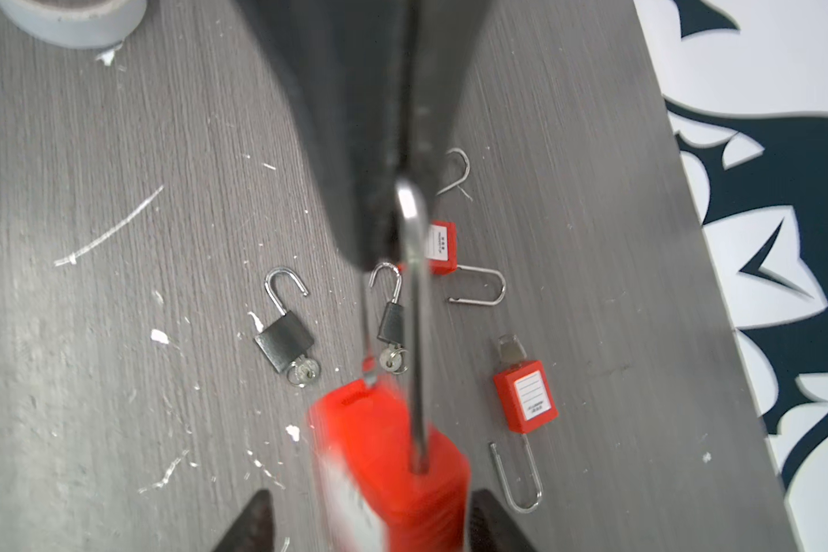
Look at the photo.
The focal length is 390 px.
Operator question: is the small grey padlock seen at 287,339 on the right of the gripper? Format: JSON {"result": false}
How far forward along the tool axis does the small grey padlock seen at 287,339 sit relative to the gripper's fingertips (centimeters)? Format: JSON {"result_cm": 16.4}
